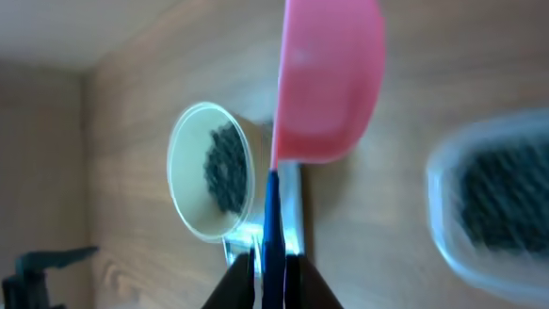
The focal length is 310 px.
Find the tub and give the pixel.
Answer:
(448, 233)

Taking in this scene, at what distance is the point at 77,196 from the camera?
0.94 m

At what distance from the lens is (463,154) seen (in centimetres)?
25.7

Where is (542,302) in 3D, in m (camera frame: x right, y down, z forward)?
(0.223, 0.123, 0.251)

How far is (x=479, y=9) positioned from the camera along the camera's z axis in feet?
0.89

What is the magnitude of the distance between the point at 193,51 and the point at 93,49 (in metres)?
0.39

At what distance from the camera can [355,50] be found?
0.10m

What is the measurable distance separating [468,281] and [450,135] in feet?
0.45

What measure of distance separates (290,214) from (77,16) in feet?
1.94

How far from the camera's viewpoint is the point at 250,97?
1.521ft

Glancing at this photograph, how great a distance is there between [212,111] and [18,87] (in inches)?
30.82

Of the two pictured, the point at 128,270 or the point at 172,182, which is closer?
the point at 172,182

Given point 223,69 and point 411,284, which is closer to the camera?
point 411,284

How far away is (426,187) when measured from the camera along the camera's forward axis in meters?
0.31

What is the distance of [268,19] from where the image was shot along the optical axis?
0.43 meters

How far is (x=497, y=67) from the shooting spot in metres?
0.26

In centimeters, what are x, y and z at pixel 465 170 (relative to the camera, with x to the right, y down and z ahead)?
(15.8, 1.4, 25.0)

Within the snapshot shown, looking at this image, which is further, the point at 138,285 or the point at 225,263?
the point at 138,285
